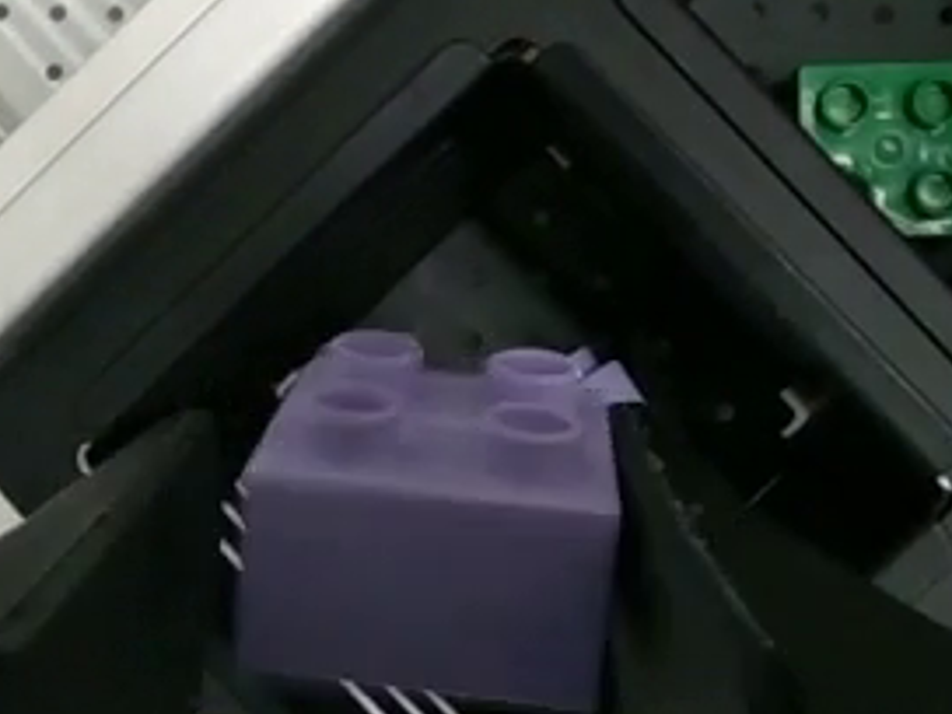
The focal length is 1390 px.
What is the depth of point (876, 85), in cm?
24.8
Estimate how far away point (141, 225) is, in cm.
17.4
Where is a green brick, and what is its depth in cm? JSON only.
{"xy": [890, 124], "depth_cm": 24.8}
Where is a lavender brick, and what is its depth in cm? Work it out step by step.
Position in the image: (432, 512)
Edge pixels: (247, 496), (619, 539)
Size in pixels = √((619 - 247)² + (539 - 496)²) = 374 px
Physical size ≈ 3.2 cm
Depth = focal length × physical size / size in pixels = 1390 × 3.2 / 374 = 11.9 cm
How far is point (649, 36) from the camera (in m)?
0.166
